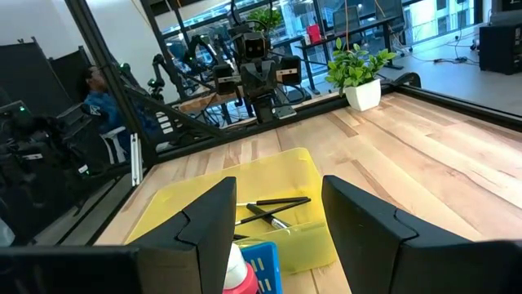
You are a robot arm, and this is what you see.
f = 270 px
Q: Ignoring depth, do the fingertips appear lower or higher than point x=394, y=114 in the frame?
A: The fingertips are lower in the frame.
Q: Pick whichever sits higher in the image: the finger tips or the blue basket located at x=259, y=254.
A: In the image, the finger tips appear higher than the blue basket located at x=259, y=254.
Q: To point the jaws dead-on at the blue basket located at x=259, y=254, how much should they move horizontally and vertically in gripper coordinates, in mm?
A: Move the gripper 11 mm to the left and 135 mm down.
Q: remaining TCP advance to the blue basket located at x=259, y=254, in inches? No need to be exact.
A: It's 4 in.
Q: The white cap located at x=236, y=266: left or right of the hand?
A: left
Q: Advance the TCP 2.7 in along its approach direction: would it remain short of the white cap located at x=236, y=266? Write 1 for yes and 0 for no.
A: 0
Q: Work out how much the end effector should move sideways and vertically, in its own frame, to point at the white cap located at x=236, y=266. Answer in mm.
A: To line the gripper up with the white cap located at x=236, y=266 in its own frame, it should move 27 mm to the left and 96 mm down.
